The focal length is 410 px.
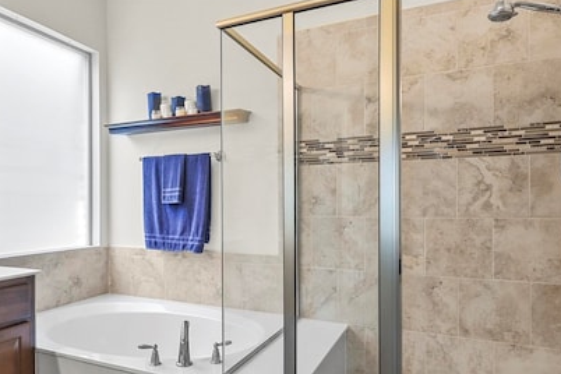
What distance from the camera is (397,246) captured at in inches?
52.2

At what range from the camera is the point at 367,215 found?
142 cm

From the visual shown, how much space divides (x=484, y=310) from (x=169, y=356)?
1682mm

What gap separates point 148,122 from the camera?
260 cm

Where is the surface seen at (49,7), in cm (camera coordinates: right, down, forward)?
(-146, -113, 249)

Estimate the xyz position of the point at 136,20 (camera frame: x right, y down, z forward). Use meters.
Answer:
(-1.03, -1.17, 2.86)

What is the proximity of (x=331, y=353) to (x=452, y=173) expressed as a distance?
3.39 ft

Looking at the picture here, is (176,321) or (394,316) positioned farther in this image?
(176,321)

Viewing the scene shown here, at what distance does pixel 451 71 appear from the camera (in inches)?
81.8

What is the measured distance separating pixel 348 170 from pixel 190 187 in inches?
53.0

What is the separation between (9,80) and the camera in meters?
2.31

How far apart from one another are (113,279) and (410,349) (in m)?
2.00

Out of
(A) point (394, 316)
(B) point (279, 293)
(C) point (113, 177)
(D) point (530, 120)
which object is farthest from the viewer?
(C) point (113, 177)

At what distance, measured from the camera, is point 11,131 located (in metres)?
2.31

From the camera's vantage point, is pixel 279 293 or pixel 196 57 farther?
pixel 196 57

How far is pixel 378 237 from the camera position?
53.5 inches

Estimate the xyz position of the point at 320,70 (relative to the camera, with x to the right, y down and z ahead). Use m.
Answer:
(0.14, -0.42, 1.54)

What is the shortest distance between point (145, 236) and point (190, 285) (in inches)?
17.6

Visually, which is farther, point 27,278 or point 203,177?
point 203,177

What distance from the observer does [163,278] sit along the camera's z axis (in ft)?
8.86

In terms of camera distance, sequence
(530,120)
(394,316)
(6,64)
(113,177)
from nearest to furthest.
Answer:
(394,316) < (530,120) < (6,64) < (113,177)

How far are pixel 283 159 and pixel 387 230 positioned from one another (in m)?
0.45

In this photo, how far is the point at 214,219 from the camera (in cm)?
257
